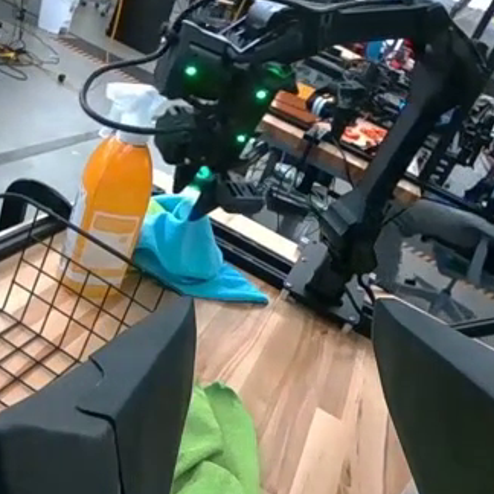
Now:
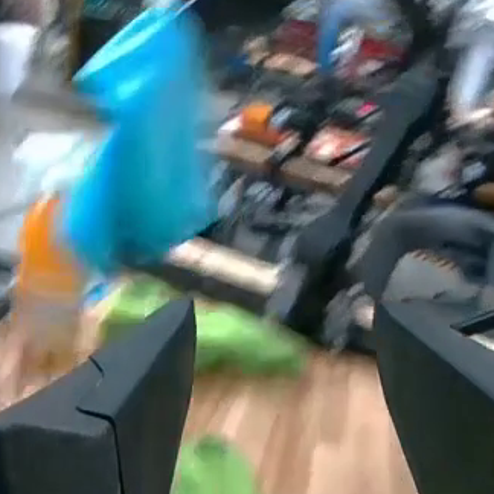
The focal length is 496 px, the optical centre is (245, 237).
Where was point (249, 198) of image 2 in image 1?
[277, 174]
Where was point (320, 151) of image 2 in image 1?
[358, 139]
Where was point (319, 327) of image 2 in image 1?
[334, 303]
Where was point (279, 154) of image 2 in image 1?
[316, 134]
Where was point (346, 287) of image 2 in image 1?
[360, 274]
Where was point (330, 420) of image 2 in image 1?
[331, 390]
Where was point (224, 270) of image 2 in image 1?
[248, 236]
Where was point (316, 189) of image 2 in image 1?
[343, 176]
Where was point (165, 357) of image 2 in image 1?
on the gripper
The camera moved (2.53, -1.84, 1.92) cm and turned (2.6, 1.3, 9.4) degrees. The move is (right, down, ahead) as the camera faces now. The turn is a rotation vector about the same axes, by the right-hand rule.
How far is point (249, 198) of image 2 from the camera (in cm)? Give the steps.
Same point in image 1: (277, 174)
Lens distortion: small
With the camera's turn undone = (277, 174) rotated by (-2.6, -1.3, -9.4) degrees = (257, 193)
Disparity in x = 257 − 249 = 8 px, too small to triangulate
Estimated depth ≈ 288.2 cm
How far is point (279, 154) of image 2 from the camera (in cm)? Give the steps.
Same point in image 1: (316, 134)
Lens distortion: small
With the camera's turn undone = (316, 134) rotated by (-2.6, -1.3, -9.4) degrees = (288, 148)
Disparity in x = 288 − 279 = 9 px, too small to triangulate
Estimated depth ≈ 183.7 cm
